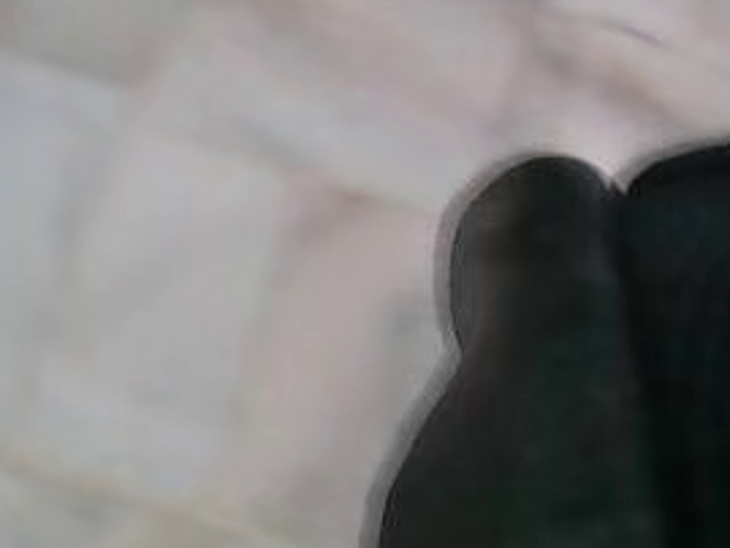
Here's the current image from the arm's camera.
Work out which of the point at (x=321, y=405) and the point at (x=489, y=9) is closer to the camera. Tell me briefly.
The point at (x=321, y=405) is closer to the camera.
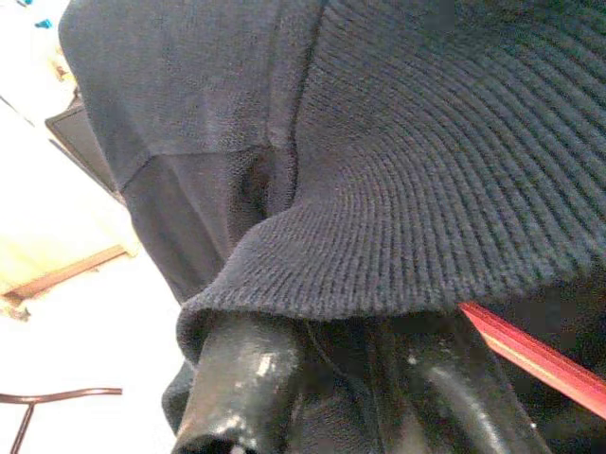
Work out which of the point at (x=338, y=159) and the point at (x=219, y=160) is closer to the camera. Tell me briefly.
The point at (x=338, y=159) is closer to the camera.
